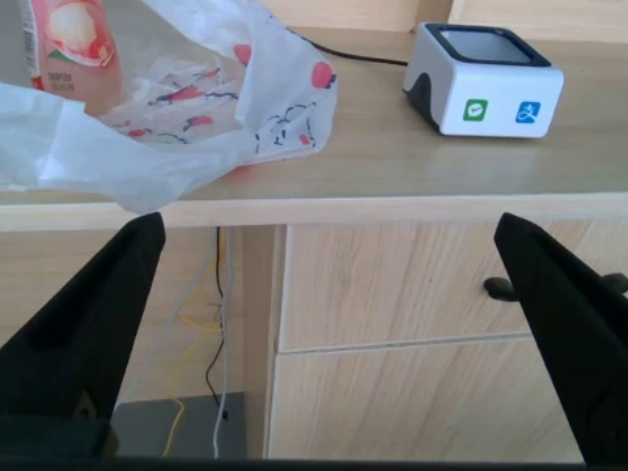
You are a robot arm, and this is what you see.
farther target (the surface at (433, 207), the surface at (233, 378)): The surface at (233, 378)
the surface at (577, 232) camera range: 39.2 cm
the surface at (548, 134) range from camera: 40.8 cm
the surface at (319, 72) distance from viewpoint: 32.9 cm
lens-to-surface at (263, 187) distance: 28.7 cm
the surface at (186, 306) z distance from camera: 86.9 cm
direct distance the surface at (233, 378)–the surface at (263, 187): 87.4 cm
